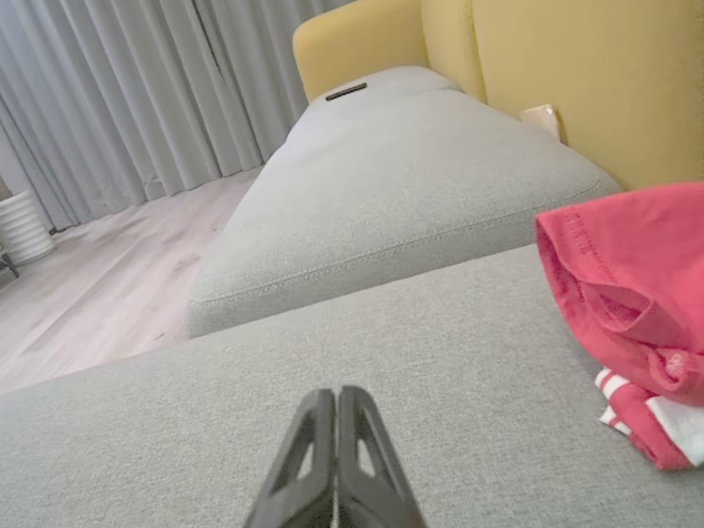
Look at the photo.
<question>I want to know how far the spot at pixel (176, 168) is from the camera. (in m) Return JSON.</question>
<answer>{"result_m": 3.88}</answer>
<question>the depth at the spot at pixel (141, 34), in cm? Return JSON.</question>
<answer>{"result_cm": 362}</answer>
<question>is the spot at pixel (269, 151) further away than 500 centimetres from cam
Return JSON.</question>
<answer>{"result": false}</answer>
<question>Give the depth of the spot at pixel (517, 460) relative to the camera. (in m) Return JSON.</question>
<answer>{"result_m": 0.22}</answer>
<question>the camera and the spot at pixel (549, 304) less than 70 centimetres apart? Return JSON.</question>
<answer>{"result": true}</answer>
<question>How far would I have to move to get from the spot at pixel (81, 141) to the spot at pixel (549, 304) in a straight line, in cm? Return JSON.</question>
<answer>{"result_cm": 407}</answer>
